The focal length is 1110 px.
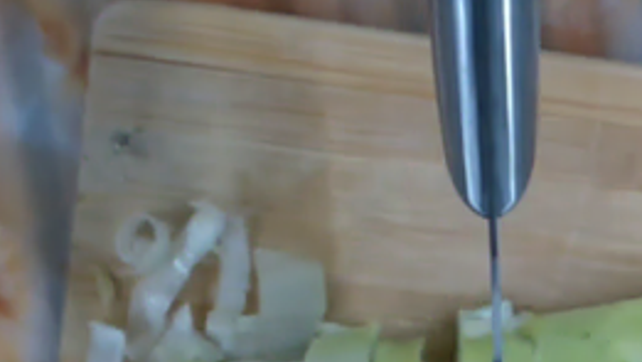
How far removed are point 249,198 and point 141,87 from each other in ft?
0.153

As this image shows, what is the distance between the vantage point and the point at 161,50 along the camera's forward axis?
34.9cm

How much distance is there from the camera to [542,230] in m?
0.344

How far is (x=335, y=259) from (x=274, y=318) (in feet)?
0.084

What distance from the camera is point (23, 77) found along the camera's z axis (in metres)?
0.372

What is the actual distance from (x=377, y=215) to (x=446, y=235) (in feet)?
0.073

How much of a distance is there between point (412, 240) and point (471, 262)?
20 millimetres

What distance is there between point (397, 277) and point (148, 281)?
0.076 metres

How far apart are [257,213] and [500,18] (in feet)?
0.662

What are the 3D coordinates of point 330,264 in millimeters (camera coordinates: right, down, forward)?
(3, 26, 353)

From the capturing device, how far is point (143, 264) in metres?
0.357

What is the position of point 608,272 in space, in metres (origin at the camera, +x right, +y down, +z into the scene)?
(0.090, 0.029, 0.344)

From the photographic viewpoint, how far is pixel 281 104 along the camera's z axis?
0.347m

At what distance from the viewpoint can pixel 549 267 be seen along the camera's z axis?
34.6 cm

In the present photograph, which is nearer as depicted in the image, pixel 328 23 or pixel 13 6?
pixel 328 23

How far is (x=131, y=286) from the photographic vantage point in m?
0.358

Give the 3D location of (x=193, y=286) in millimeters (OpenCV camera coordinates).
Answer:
(-39, 32, 355)

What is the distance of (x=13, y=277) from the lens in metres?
0.383

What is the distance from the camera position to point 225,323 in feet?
1.156
